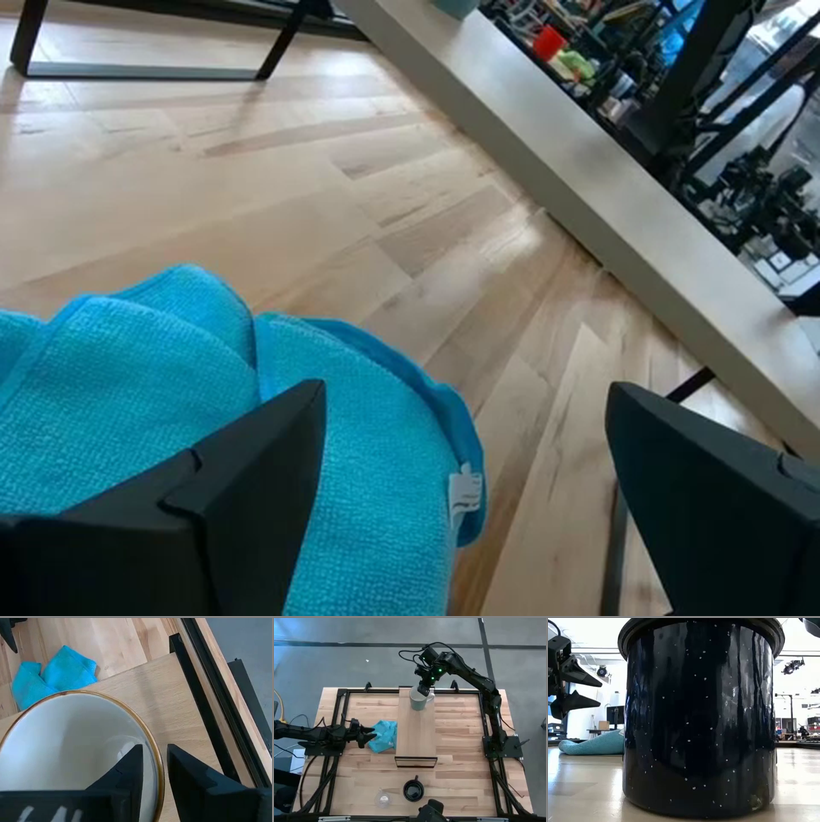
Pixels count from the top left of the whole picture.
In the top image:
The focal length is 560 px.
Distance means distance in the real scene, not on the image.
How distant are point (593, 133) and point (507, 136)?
0.155 m

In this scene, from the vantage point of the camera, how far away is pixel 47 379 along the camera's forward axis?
0.595 ft

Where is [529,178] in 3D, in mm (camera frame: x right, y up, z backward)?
(45, 48, -207)

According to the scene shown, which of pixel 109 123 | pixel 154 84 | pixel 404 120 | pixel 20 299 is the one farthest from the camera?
pixel 404 120

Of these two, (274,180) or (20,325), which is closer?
(20,325)

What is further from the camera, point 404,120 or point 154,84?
point 404,120

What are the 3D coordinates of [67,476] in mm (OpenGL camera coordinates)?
(-104, -51, -170)

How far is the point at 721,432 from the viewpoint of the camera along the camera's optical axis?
0.081 meters

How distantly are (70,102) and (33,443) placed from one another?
214 mm

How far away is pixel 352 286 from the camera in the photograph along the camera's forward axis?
0.350 meters

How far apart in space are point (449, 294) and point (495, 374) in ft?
0.242

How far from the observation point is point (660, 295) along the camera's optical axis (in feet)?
0.662

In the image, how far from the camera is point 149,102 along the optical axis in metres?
0.350

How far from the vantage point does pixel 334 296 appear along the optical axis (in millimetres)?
333

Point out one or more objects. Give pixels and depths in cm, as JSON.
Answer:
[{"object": "teal cloth", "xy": [169, 412], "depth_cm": 19.5}]

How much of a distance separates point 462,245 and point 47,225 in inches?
12.69

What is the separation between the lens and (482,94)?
8.50 inches

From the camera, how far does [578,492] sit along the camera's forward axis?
349 mm
